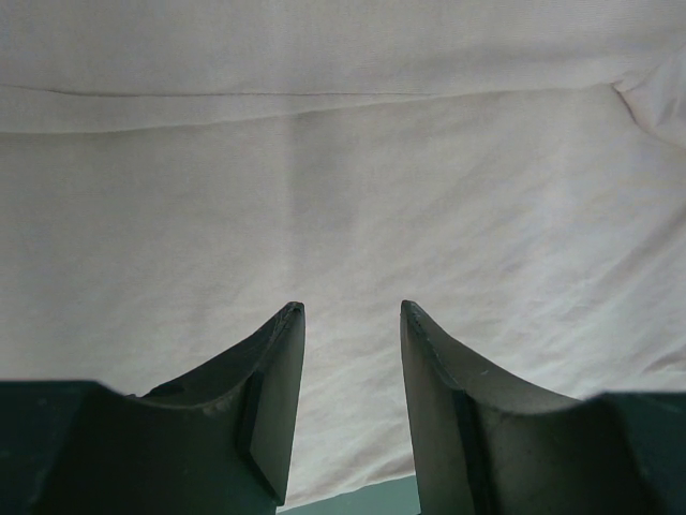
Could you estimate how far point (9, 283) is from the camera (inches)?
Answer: 6.8 in.
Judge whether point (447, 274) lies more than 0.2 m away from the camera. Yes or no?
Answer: Yes.
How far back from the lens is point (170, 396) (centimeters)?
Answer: 6.8 cm.
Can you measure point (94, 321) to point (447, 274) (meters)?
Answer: 0.181 m.
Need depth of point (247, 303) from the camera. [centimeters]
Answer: 20.9 cm.
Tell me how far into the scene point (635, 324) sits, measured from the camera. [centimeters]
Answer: 31.3 cm.
